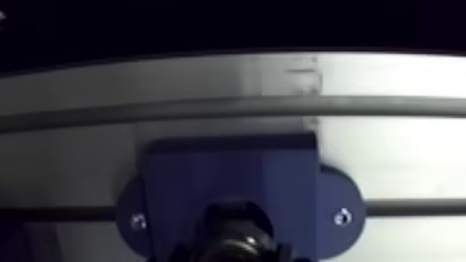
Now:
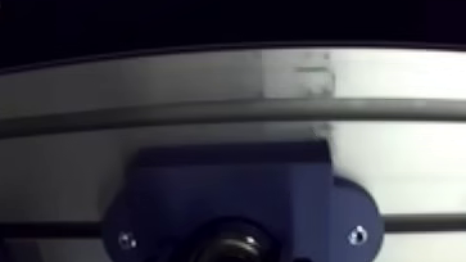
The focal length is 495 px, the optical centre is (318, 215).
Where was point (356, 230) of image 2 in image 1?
[341, 212]
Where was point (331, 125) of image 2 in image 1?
[319, 119]
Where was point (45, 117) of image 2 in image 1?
[65, 112]
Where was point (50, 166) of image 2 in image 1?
[69, 155]
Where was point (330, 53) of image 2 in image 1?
[317, 56]
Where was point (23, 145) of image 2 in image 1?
[45, 137]
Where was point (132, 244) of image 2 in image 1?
[143, 226]
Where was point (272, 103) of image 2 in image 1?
[266, 100]
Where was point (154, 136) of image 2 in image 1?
[164, 129]
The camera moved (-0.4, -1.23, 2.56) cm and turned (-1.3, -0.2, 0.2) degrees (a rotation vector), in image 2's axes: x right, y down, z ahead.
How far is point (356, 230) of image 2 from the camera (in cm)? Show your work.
Same point in image 1: (341, 212)
Lens distortion: small
With the camera's turn undone = (341, 212) rotated by (1.3, 0.2, -0.2) degrees = (343, 201)
Shift in y = 201 - 230 = -29 px
Pixels from centre = 201 - 215 = -14 px
Depth = (focal length * move down - pixels from centre * move ahead) / shift = (495 * (-1.23) - (-14) * 2.56) / (-29) = (-608.85 - (-35.84)) / (-29) = -573.01 / (-29) = 19.8 cm
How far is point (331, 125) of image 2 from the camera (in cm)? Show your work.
Same point in image 1: (319, 119)
Lens distortion: small
With the camera's turn undone = (319, 119) rotated by (1.3, 0.2, -0.2) degrees = (320, 107)
Shift in y = 107 - 125 = -18 px
Pixels from centre = 107 - 215 = -108 px
Depth = (focal length * move down - pixels from centre * move ahead) / shift = (495 * (-1.23) - (-108) * 2.56) / (-18) = (-608.85 - (-276.48)) / (-18) = -332.37 / (-18) = 18.5 cm
